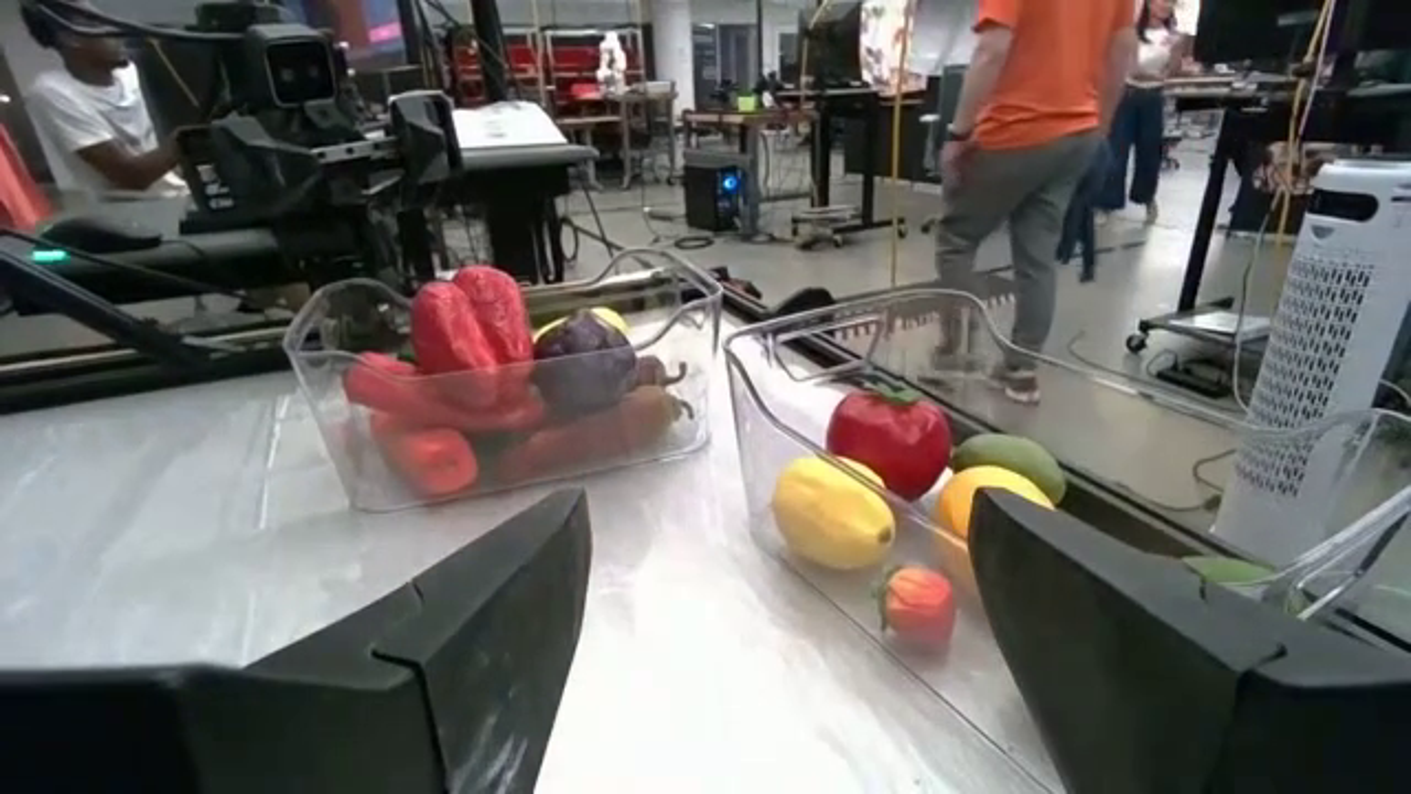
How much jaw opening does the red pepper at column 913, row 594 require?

Somewhere near 3.3 cm.

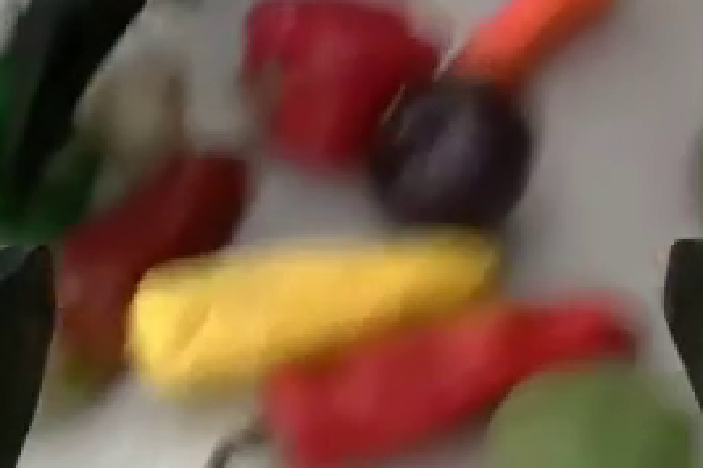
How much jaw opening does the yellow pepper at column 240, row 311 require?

Somewhere near 3.4 cm.

